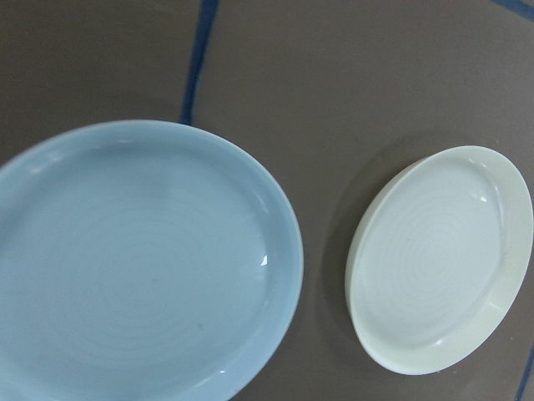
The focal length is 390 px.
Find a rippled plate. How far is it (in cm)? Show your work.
Location: (440, 251)
Endpoints: (382, 364), (495, 152)
Size in pixels = √((495 - 382)² + (364 - 152)²) = 240 px
Real size ≈ 18.9 cm
Depth = focal length · real size / size in pixels = 390 · 18.9 / 240 = 30.7 cm
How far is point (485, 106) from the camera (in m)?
0.307
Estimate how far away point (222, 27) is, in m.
0.220
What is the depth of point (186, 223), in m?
0.229
